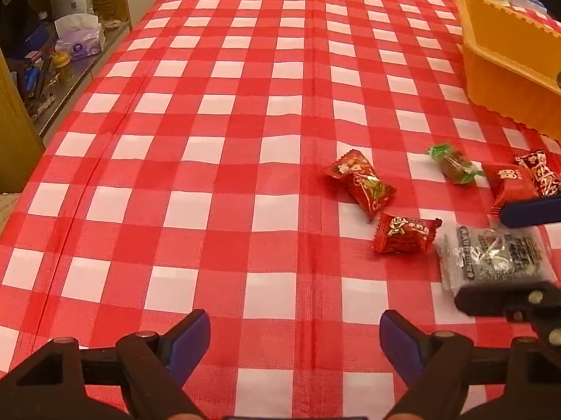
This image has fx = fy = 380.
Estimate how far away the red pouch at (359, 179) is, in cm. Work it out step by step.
Real size: about 4.4 cm
Opposite edges: (339, 158), (384, 205)
Size in the image = sqrt((384 - 339)^2 + (205 - 158)^2) = 65 px
Distance from the camera = focal length * real size / size in the image = 380 * 4.4 / 65 = 25.7 cm
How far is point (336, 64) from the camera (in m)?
0.34
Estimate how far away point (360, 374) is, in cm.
18.2
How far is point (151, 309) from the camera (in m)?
0.19
